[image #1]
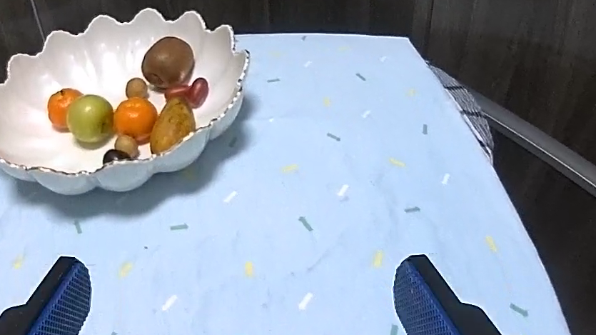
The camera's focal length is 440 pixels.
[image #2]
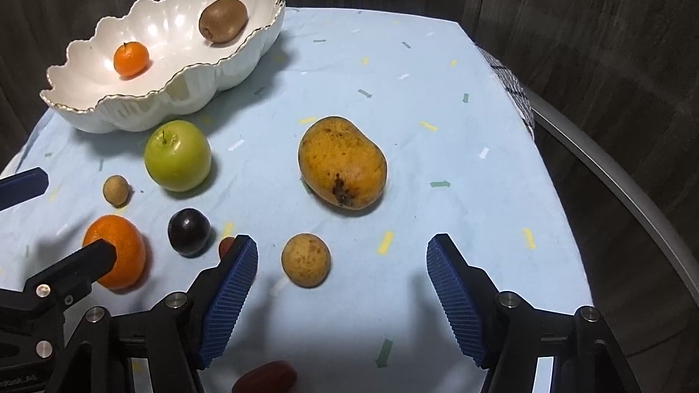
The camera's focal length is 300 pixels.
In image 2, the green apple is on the left.
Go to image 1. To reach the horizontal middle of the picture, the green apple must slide right.
